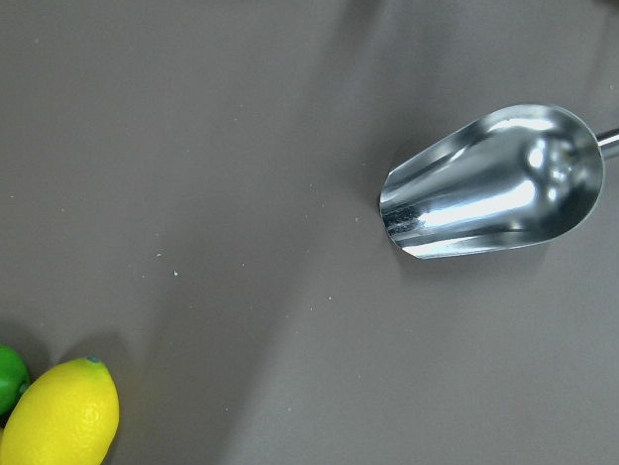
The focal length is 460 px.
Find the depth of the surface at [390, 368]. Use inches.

13.4

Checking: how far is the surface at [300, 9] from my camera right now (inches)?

14.2

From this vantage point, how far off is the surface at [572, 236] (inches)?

13.6

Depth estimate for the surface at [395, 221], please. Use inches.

13.5

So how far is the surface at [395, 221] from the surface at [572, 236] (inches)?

5.3

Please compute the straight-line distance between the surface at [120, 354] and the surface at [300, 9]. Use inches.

11.8

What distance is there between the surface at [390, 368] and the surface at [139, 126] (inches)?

10.5

